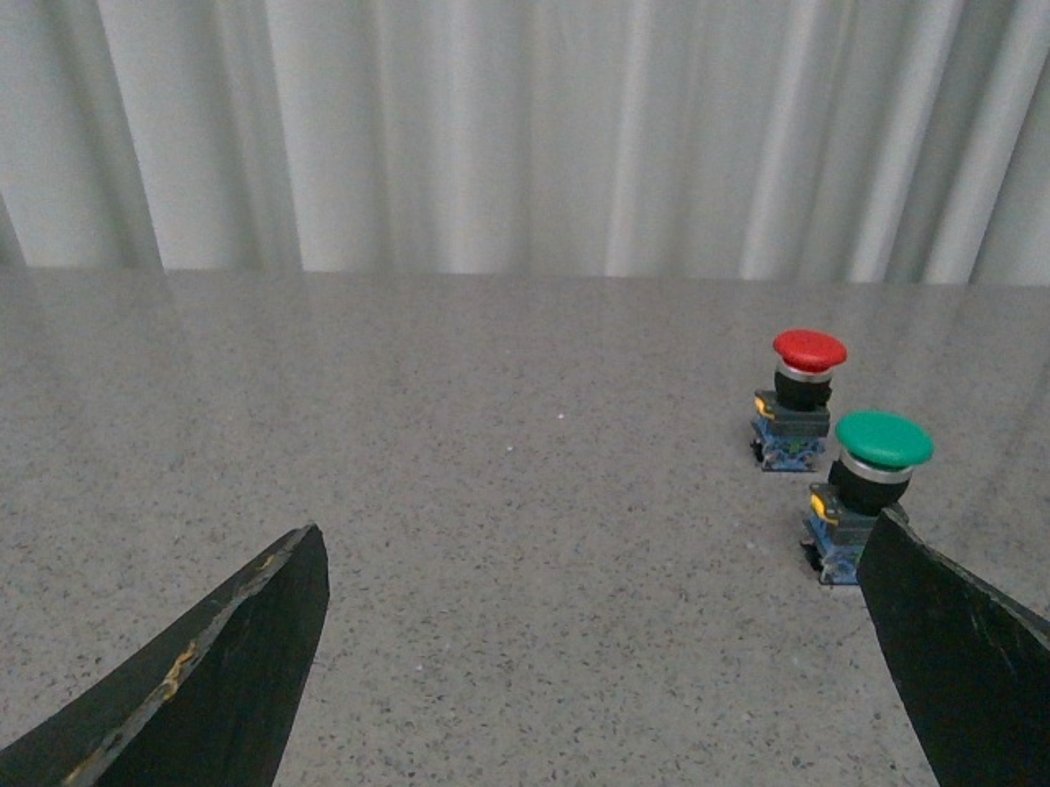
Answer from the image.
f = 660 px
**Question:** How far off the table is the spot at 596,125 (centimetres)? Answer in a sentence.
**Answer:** Its height is 14.1 centimetres.

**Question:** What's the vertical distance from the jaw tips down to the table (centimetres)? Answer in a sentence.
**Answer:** The tips are 15.1 centimetres up.

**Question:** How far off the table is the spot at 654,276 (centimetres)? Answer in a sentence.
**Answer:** It's 0.0 centimetres up.

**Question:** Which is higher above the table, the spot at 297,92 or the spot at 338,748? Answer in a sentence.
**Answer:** The spot at 297,92 is higher.

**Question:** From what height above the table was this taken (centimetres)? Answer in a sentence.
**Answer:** The camera is at 22.0 centimetres.

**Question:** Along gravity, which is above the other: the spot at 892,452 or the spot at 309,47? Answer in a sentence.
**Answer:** The spot at 309,47 is higher.

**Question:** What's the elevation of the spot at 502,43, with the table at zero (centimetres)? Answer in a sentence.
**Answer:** Its height is 20.8 centimetres.

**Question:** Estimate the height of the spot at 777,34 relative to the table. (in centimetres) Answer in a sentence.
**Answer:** Its height is 21.9 centimetres.

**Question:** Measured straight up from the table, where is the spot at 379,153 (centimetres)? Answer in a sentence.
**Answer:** It's 11.0 centimetres up.

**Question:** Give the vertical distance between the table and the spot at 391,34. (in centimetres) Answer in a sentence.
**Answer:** Its height is 21.2 centimetres.

